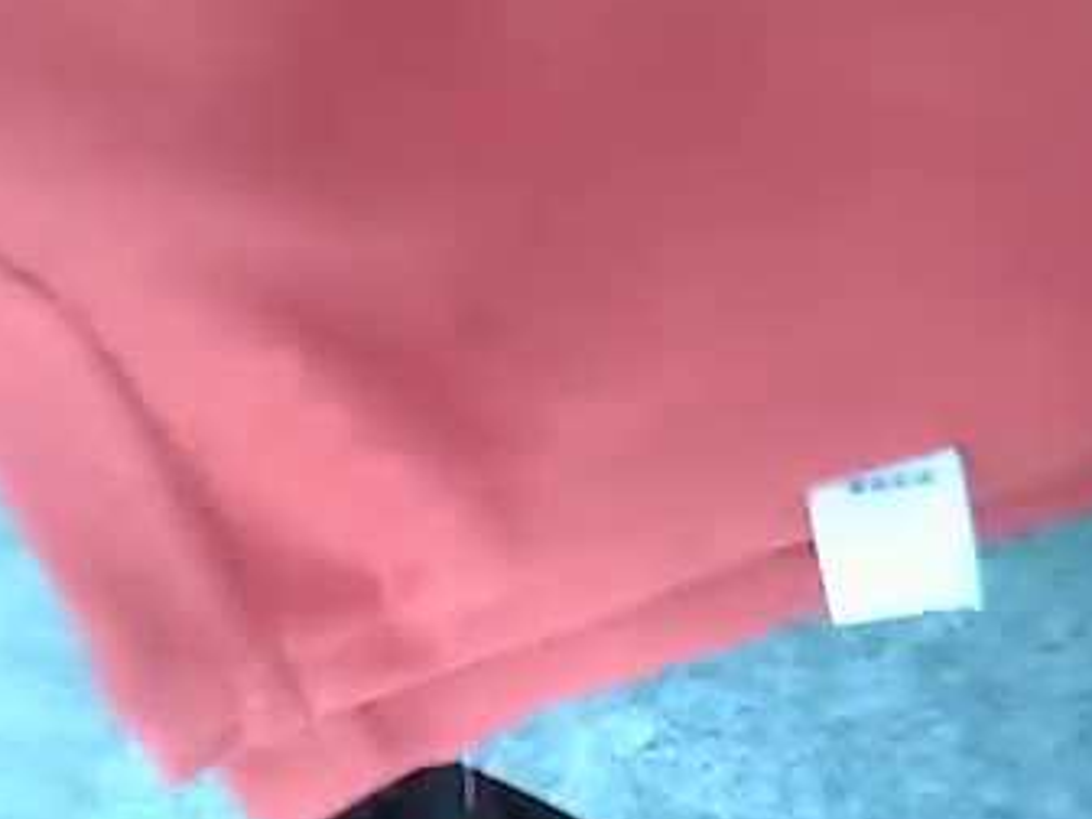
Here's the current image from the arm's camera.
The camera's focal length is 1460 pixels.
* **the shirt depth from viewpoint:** 0.14 metres
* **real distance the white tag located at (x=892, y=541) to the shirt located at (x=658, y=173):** 0.05 metres
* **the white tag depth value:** 0.16 metres
